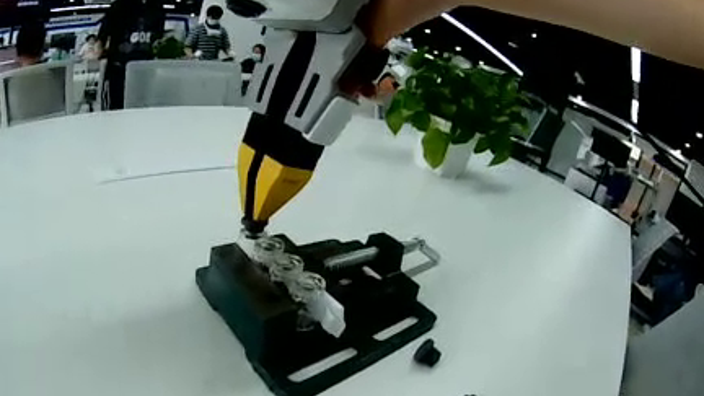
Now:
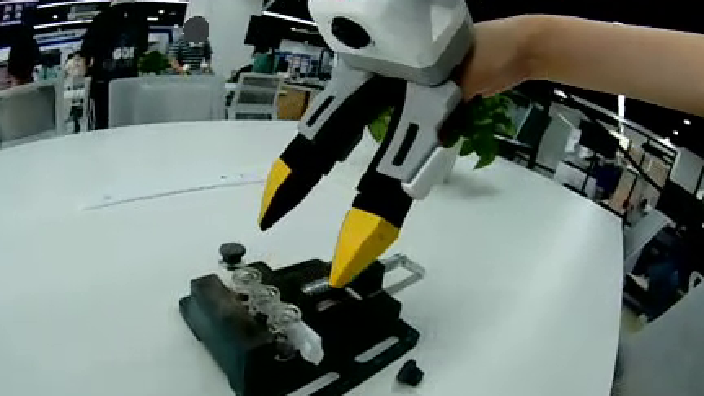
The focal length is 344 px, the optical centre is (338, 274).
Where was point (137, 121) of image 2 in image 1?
[152, 103]
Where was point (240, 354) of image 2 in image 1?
[258, 323]
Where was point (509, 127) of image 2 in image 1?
[524, 128]
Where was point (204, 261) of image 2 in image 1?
[221, 236]
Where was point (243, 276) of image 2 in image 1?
[266, 244]
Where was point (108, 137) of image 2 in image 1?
[123, 117]
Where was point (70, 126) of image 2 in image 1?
[84, 107]
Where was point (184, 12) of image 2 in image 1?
[201, 1]
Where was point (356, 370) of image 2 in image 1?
[374, 347]
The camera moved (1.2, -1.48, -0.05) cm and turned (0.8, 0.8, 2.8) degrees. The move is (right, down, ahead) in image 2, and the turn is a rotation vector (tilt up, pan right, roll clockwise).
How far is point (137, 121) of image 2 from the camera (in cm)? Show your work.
In image 1: (152, 103)
Lens distortion: too large to triangulate
Estimated depth ≈ 102.5 cm
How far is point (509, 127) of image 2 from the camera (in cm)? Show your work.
In image 1: (524, 128)
Lens distortion: too large to triangulate
Estimated depth ≈ 70.4 cm
